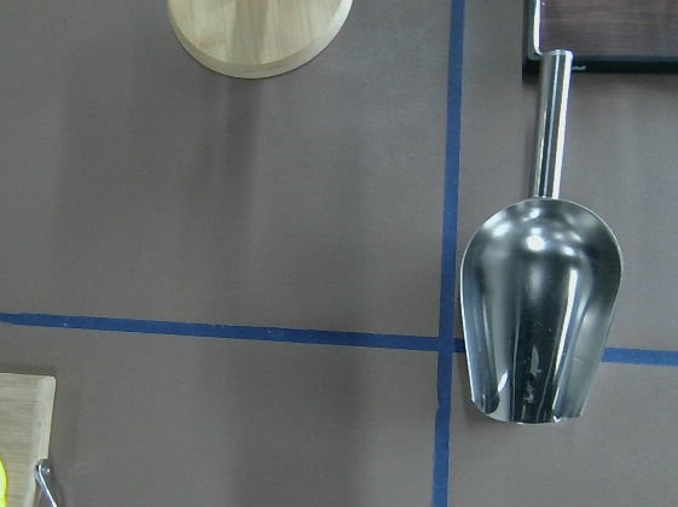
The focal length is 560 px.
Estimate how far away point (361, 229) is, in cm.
41.4
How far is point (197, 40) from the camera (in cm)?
44.2
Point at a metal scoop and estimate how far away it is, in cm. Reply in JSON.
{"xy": [540, 264], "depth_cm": 35.9}
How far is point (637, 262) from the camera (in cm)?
38.6
